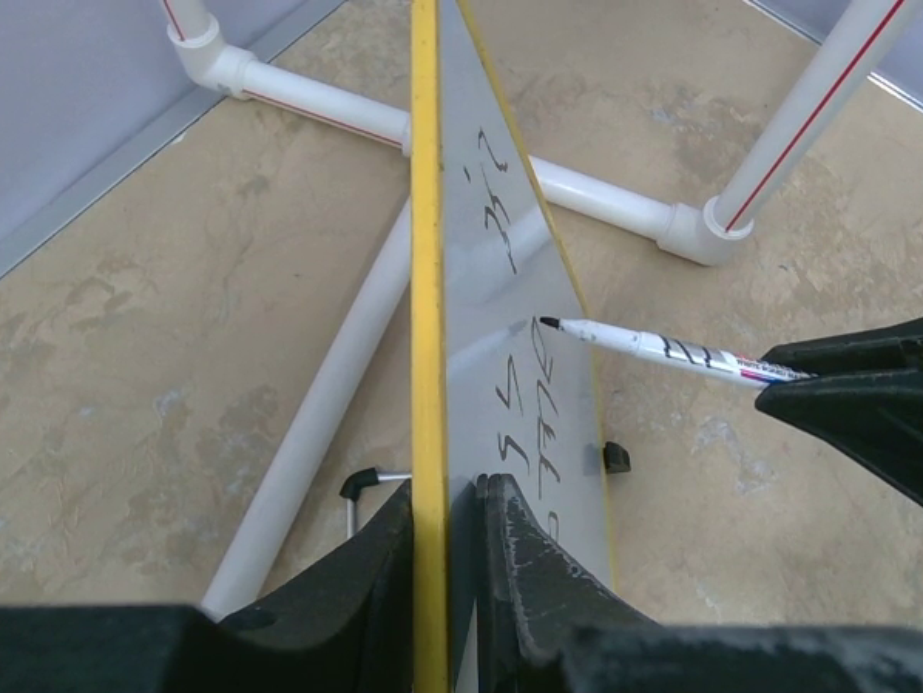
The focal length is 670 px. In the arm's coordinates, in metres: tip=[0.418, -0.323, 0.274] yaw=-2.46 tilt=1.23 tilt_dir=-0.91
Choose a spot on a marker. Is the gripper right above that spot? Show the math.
Marker: pixel (696, 358)
Spot straight below the gripper: (460, 485)
Error right in the picture ≈ 0.083 m
Error up in the picture ≈ 0.060 m
Picture right, in the arm's axes = (cos(yaw), sin(yaw)) = (cos(-2.46), sin(-2.46)) = (-0.777, -0.630)
Picture up, in the arm's axes = (-sin(yaw), cos(yaw)) = (0.630, -0.777)
Move = error right × picture right + error up × picture up = 0.083 × (-0.777, -0.630) + 0.060 × (0.630, -0.777) = (-0.027, -0.099) m
New position = tip + move = (0.418, -0.323) + (-0.027, -0.099) = (0.391, -0.422) m
Length of the move = √((-0.027)² + (-0.099)²) = 0.103 m
Lined up (within 0.02 m)? 0.103 ≥ 0.02, so no
